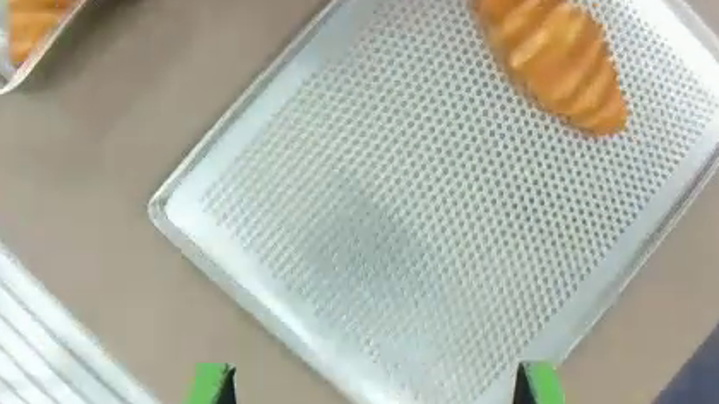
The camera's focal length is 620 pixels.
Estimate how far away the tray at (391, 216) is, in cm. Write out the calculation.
Real span ≈ 31.0 cm
Edge pixels: (316, 17), (619, 290)
Span in pixels = √((619 - 316)² + (290 - 17)²) = 408 px
Depth = focal length × real span / span in pixels = 620 × 31.0 / 408 = 47.1 cm
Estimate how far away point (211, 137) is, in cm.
44.2
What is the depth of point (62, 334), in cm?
58.4
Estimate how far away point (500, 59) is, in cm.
44.3
